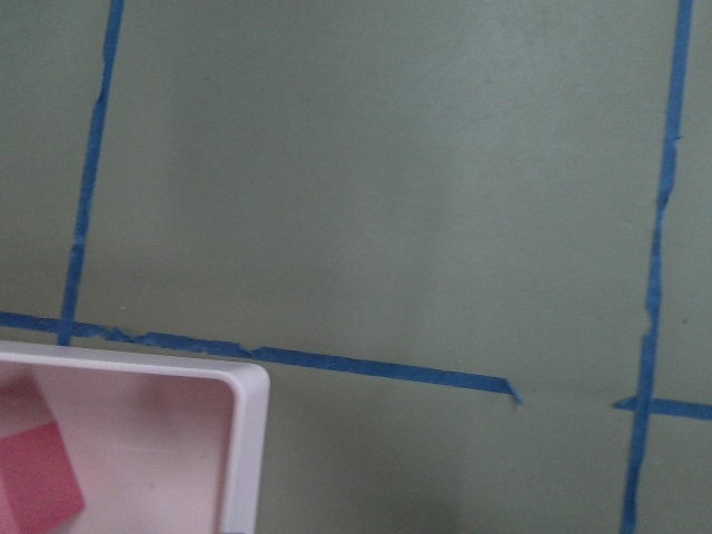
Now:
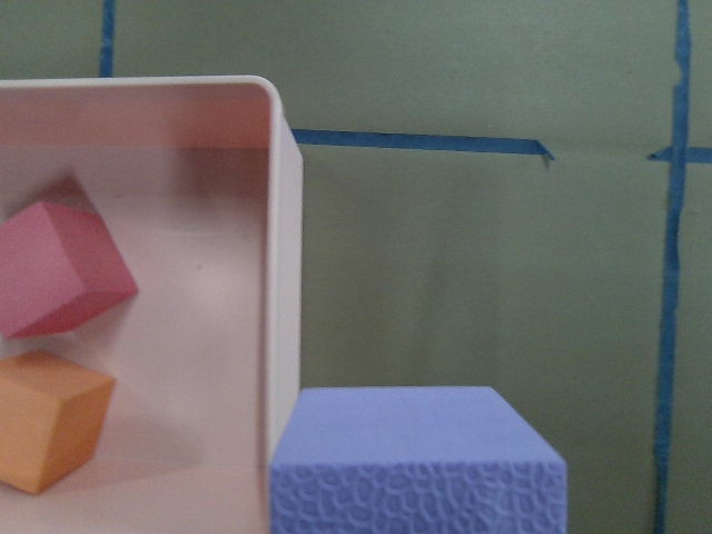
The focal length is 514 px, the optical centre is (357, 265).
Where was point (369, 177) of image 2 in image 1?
[337, 403]
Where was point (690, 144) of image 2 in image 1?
[654, 394]
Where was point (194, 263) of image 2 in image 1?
[148, 479]
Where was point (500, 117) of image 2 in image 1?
[470, 352]
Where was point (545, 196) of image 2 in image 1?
[512, 437]
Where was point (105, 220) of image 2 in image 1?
[57, 426]
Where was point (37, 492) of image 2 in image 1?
out of view
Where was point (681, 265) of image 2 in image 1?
[641, 516]
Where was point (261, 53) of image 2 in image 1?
[235, 266]
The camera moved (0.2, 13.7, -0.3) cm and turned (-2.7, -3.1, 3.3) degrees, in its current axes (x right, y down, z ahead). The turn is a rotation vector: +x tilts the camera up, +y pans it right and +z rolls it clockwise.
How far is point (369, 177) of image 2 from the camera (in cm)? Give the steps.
Same point in image 1: (337, 403)
Lens distortion: small
Corrected for the turn = (337, 403) rotated by (2.7, 3.1, -3.3) degrees = (372, 377)
Disparity in y = 377 - 177 = 200 px
Pixels from centre = 377 - 265 = 112 px
Depth = (focal length * move down - pixels from centre * move ahead) / disparity = (514 * 13.7 - 112 * (-0.3)) / 200 = (7041.8 - (-33.6)) / 200 = 7075.4 / 200 = 35.4 cm
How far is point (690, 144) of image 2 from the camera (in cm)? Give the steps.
Same point in image 1: (654, 394)
Lens distortion: small
Corrected for the turn = (654, 394) rotated by (2.7, 3.1, -3.3) degrees = (696, 354)
Disparity in y = 354 - 144 = 210 px
Pixels from centre = 354 - 265 = 89 px
Depth = (focal length * move down - pixels from centre * move ahead) / disparity = (514 * 13.7 - 89 * (-0.3)) / 210 = (7041.8 - (-26.7)) / 210 = 7068.5 / 210 = 33.7 cm
